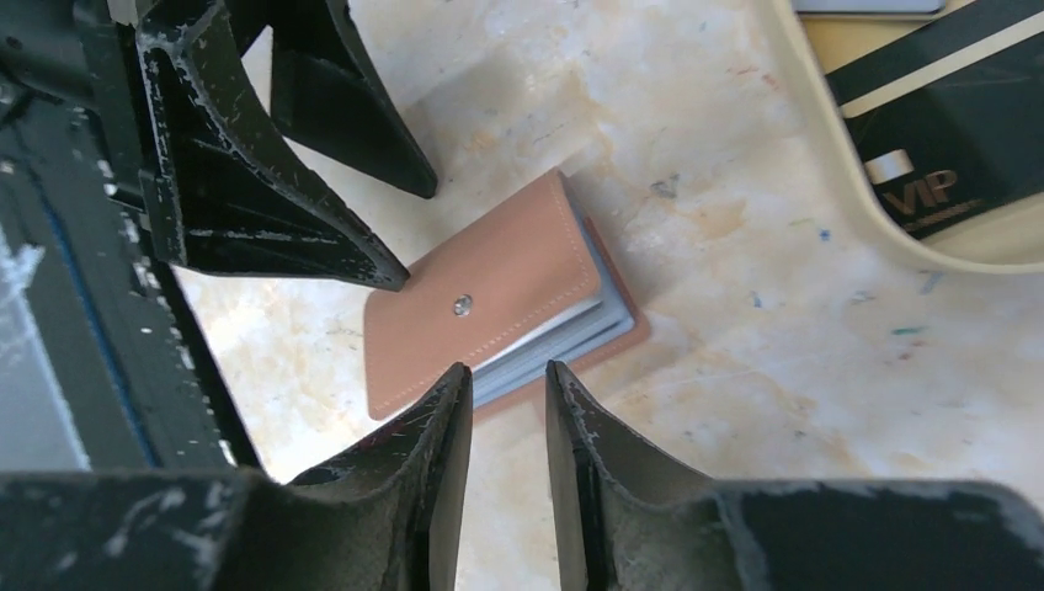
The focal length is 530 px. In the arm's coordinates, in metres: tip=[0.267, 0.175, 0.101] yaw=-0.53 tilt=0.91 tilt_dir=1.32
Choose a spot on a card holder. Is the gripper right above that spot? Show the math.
Card holder: pixel (509, 273)
Going straight down, the gripper lands at: (563, 352)
Offset right in the picture ≈ -0.016 m
Offset up in the picture ≈ 0.029 m
Picture right, in the arm's axes = (cos(yaw), sin(yaw)) = (cos(-0.53), sin(-0.53)) = (0.863, -0.506)
Picture up, in the arm's axes = (-sin(yaw), cos(yaw)) = (0.506, 0.863)
Move = offset right × picture right + offset up × picture up = -0.016 × (0.863, -0.506) + 0.029 × (0.506, 0.863) = (0.001, 0.033) m
Goal = tip + move = (0.267, 0.175) + (0.001, 0.033) = (0.268, 0.208) m
Length of the move = √(0.001² + 0.033²) = 0.033 m
Lined up (within 0.02 m)? 0.033 ≥ 0.02, so no
